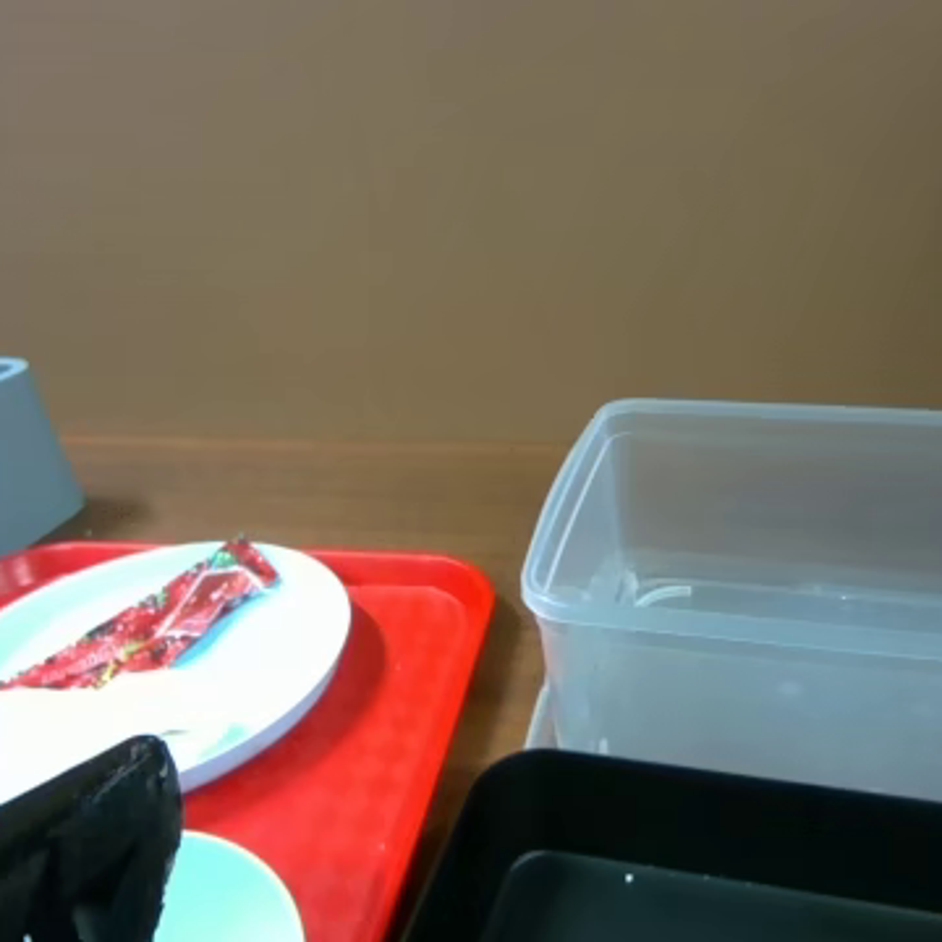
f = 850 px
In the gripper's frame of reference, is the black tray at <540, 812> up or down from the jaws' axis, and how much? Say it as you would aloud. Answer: one hundred sixty-three millimetres down
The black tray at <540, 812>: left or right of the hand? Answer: left
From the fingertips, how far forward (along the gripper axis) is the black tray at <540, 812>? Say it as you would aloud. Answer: one hundred forty-nine millimetres
